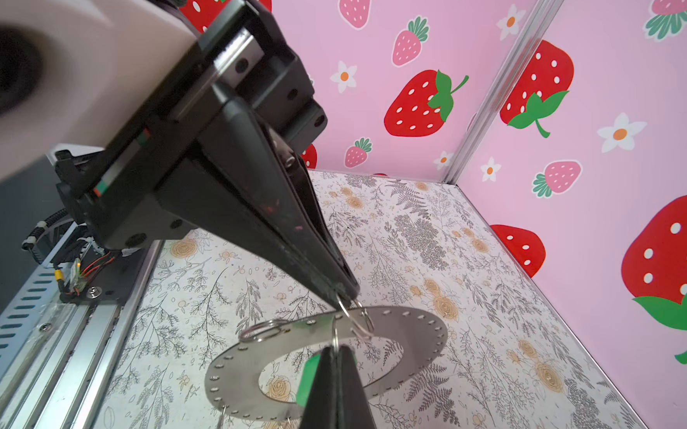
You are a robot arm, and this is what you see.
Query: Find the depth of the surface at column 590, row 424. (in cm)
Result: about 38.0 cm
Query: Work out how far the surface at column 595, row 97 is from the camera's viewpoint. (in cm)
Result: about 50.9 cm
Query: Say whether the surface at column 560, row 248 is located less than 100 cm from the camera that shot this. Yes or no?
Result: yes
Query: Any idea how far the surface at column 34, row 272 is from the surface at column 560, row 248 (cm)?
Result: about 88.8 cm
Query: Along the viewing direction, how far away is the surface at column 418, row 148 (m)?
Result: about 0.770 m
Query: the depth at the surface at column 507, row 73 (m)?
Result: about 0.653 m
